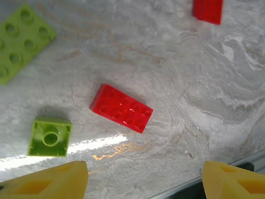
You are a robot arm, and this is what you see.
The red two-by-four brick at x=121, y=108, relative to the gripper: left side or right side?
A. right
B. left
B
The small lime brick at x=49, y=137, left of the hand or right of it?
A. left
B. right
A
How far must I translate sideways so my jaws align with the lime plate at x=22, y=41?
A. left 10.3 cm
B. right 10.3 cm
A
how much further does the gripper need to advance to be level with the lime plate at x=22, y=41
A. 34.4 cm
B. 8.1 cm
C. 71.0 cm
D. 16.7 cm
B
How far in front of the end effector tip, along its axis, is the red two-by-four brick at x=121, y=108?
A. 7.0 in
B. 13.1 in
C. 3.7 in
C
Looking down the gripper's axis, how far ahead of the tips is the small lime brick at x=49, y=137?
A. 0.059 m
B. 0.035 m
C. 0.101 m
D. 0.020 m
A
